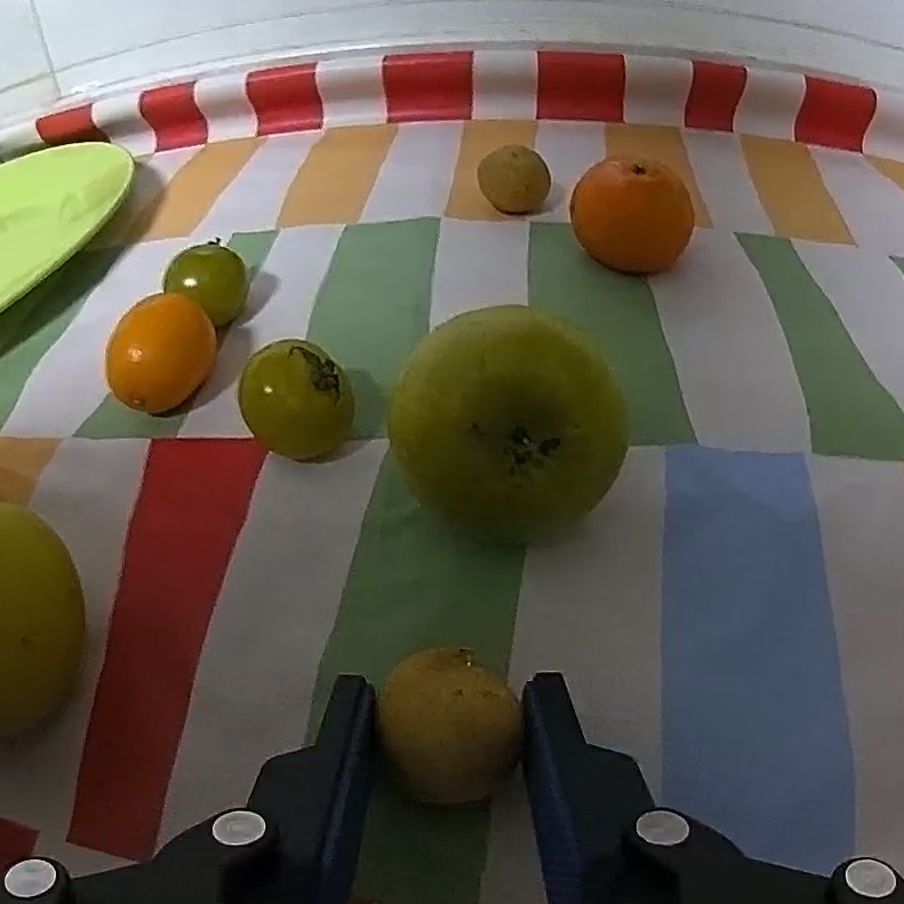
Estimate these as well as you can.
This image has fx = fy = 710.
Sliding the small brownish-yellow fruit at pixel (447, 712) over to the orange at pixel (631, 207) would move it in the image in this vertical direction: up.
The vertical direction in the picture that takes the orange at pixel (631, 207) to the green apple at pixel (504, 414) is down.
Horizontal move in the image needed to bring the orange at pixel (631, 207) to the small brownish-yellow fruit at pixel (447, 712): left.
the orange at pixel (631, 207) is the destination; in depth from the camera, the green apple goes farther
